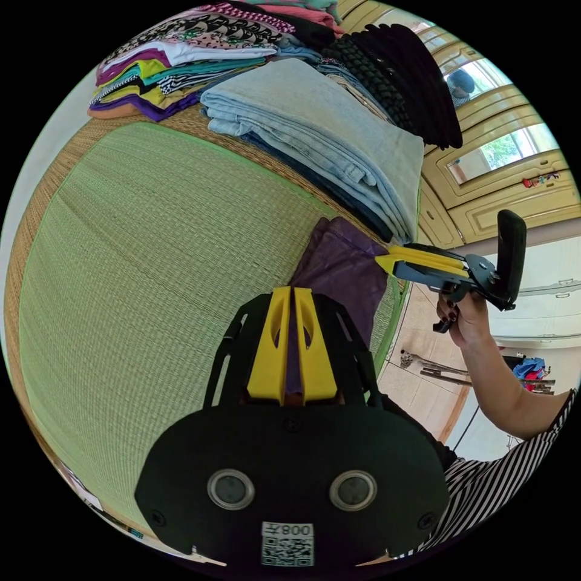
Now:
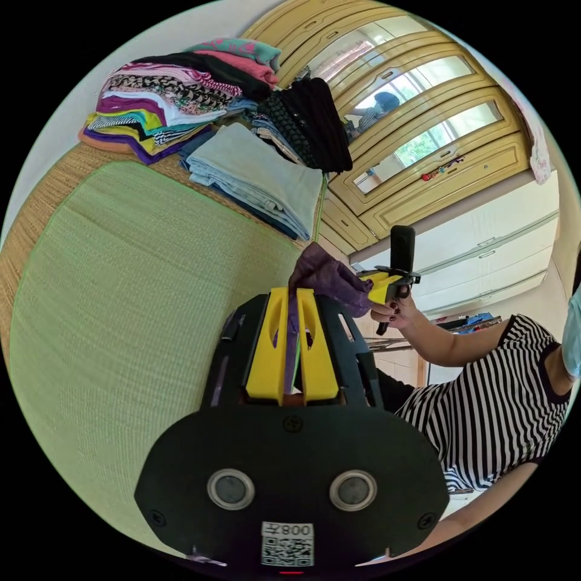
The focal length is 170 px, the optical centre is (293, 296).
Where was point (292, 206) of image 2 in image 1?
[390, 180]
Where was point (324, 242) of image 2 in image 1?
hidden
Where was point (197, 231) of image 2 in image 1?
[210, 216]
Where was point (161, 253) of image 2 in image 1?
[145, 259]
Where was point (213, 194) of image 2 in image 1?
[251, 151]
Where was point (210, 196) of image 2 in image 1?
[246, 154]
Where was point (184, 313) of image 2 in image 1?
[177, 367]
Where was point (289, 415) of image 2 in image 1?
on the gripper
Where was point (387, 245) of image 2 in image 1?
[473, 252]
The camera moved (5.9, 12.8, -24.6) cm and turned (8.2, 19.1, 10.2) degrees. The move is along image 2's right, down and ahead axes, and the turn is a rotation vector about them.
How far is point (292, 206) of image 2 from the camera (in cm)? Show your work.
Match in image 1: (390, 180)
Lens distortion: too large to triangulate
Estimated depth: about 60.8 cm
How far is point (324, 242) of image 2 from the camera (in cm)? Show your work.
Match in image 1: hidden, so can't triangulate
Estimated depth: about 205.5 cm
